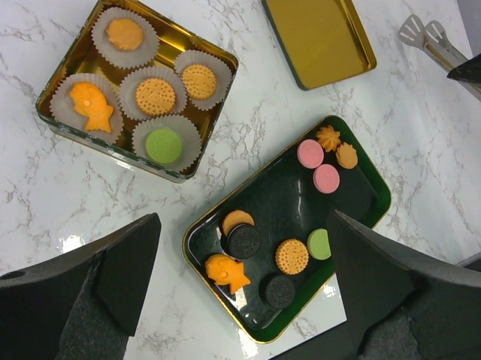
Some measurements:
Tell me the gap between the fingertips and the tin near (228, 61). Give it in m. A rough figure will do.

0.29

